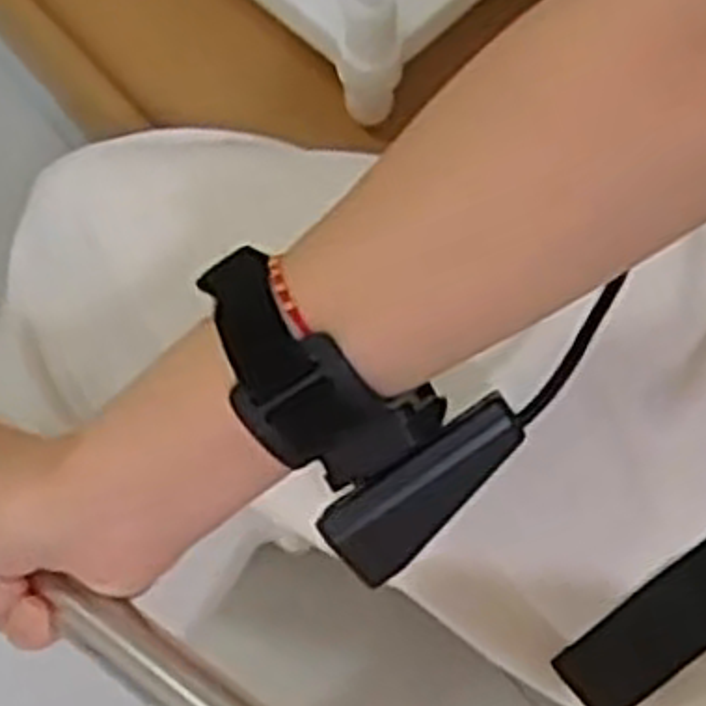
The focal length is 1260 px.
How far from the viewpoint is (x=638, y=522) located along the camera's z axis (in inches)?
16.85

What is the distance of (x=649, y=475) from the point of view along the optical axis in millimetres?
422

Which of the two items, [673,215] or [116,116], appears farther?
[116,116]

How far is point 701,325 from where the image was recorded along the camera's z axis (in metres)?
0.428

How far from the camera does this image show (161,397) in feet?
1.241

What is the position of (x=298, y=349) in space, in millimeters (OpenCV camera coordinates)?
(-14, -1, 354)

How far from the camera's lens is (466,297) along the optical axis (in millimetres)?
346

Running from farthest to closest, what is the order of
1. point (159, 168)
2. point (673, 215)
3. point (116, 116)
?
point (116, 116) → point (159, 168) → point (673, 215)

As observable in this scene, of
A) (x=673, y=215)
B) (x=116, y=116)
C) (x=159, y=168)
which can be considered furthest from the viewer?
(x=116, y=116)

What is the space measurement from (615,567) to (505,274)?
0.145 meters

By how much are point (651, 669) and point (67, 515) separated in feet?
0.663

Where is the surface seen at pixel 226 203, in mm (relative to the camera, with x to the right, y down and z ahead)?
(-48, -56, 503)

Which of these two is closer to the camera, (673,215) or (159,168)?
(673,215)

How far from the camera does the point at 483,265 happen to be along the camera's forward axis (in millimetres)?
341

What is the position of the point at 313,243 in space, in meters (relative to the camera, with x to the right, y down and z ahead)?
(-0.010, -0.030, 0.356)

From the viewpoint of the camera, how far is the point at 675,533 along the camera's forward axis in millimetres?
425

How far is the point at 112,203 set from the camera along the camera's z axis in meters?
0.508

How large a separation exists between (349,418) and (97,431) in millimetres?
79

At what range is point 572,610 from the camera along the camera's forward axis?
0.447 meters

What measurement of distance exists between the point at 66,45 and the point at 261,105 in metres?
0.106

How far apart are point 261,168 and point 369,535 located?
18.4cm

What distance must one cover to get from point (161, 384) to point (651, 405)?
16.3 centimetres

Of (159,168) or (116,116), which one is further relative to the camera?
(116,116)
